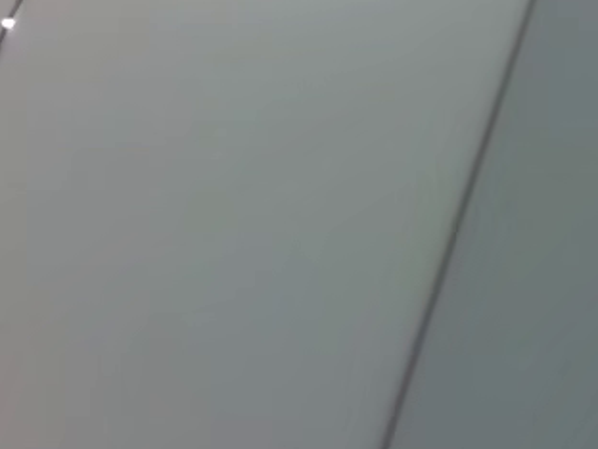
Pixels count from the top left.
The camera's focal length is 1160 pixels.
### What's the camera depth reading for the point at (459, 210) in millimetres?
881

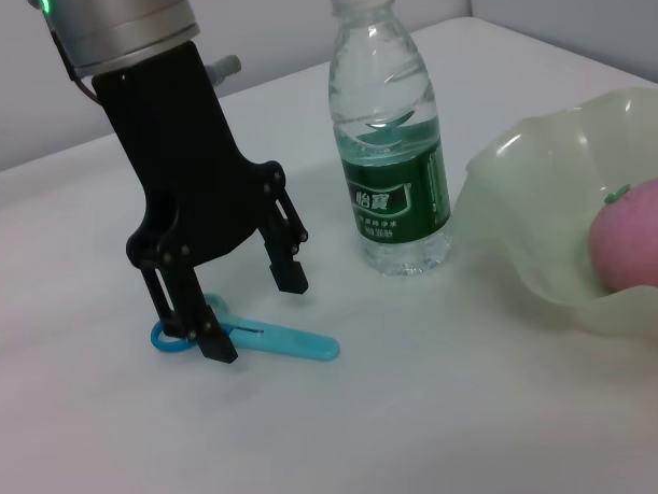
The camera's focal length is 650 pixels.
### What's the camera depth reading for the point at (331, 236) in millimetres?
461

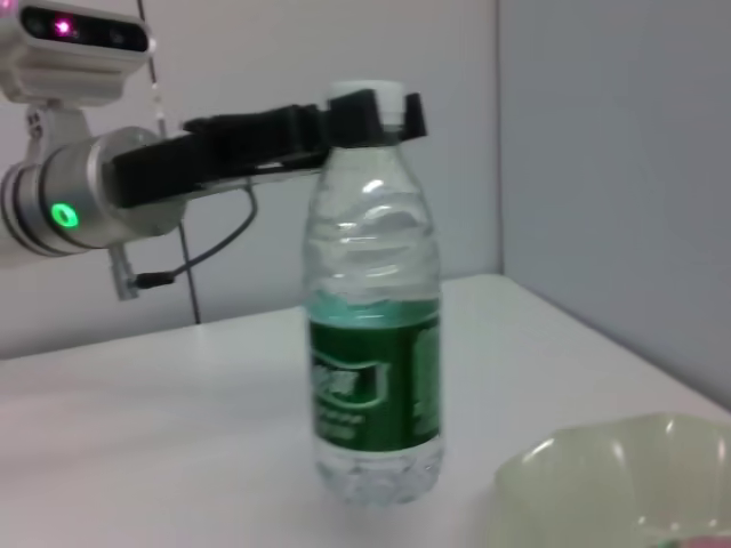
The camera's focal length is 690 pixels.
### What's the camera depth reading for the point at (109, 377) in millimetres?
623

